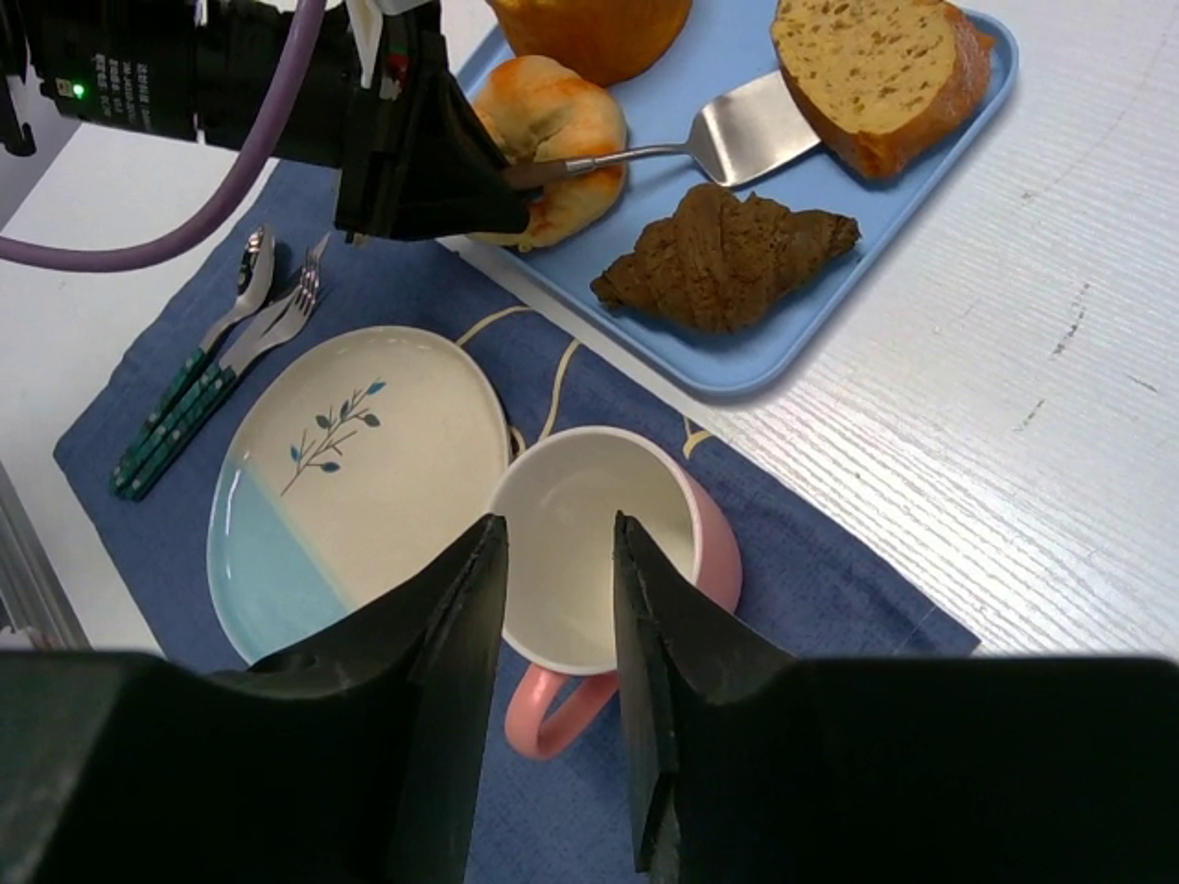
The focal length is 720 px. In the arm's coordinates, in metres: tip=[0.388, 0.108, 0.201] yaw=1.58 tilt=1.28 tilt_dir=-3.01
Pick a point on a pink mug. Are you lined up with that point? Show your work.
Pink mug: pixel (715, 553)
Going straight down, the gripper lands at: (741, 634)
Gap right in the picture ~ 0.006 m, ignoring height (the point only appears left of the landing spot because of the viewpoint)
Gap up in the picture ~ 0.020 m
Picture right, in the arm's axes = (cos(yaw), sin(yaw)) = (cos(1.58), sin(1.58)) = (-0.009, 1.000)
Picture up, in the arm's axes = (-sin(yaw), cos(yaw)) = (-1.000, -0.009)
Move = gap right * picture right + gap up * picture up = 0.006 * (-0.009, 1.000) + 0.020 * (-1.000, -0.009) = (-0.020, 0.006) m
Goal = tip + move = (0.388, 0.108) + (-0.020, 0.006) = (0.368, 0.114) m
Distance to move = sqrt((-0.020)**2 + 0.006**2) = 0.021 m
Lined up (within 0.02 m)? 0.021 >= 0.02, so no
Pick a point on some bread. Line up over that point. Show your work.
Bread: pixel (885, 65)
Going straight down, the gripper lands at: (741, 634)
Gap right in the picture ~ 0.092 m
Gap up in the picture ~ 0.248 m
Picture right, in the arm's axes = (cos(yaw), sin(yaw)) = (cos(1.58), sin(1.58)) = (-0.009, 1.000)
Picture up, in the arm's axes = (-sin(yaw), cos(yaw)) = (-1.000, -0.009)
Move = gap right * picture right + gap up * picture up = 0.092 * (-0.009, 1.000) + 0.248 * (-1.000, -0.009) = (-0.249, 0.090) m
Goal = tip + move = (0.388, 0.108) + (-0.249, 0.090) = (0.139, 0.198) m
Distance to move = sqrt((-0.249)**2 + 0.090**2) = 0.265 m
Lined up before the move (within 0.02 m)? 0.265 >= 0.02, so no
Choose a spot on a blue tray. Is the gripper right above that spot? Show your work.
Blue tray: pixel (811, 332)
Going straight down, the gripper lands at: (741, 634)
Gap right in the picture ~ 0.044 m
Gap up in the picture ~ 0.133 m
Picture right, in the arm's axes = (cos(yaw), sin(yaw)) = (cos(1.58), sin(1.58)) = (-0.009, 1.000)
Picture up, in the arm's axes = (-sin(yaw), cos(yaw)) = (-1.000, -0.009)
Move = gap right * picture right + gap up * picture up = 0.044 * (-0.009, 1.000) + 0.133 * (-1.000, -0.009) = (-0.133, 0.043) m
Goal = tip + move = (0.388, 0.108) + (-0.133, 0.043) = (0.255, 0.151) m
Distance to move = sqrt((-0.133)**2 + 0.043**2) = 0.140 m
Lined up (within 0.02 m)? 0.140 >= 0.02, so no
